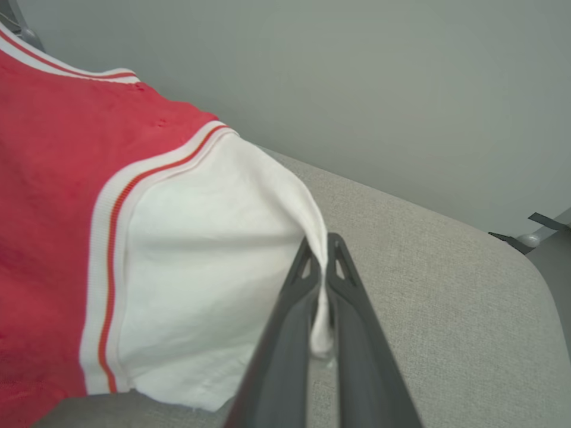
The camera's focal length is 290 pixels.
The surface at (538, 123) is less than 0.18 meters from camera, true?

No.

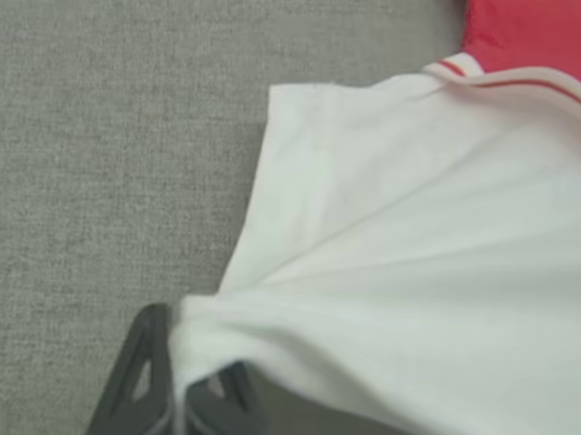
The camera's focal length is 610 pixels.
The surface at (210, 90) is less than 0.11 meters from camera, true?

No.

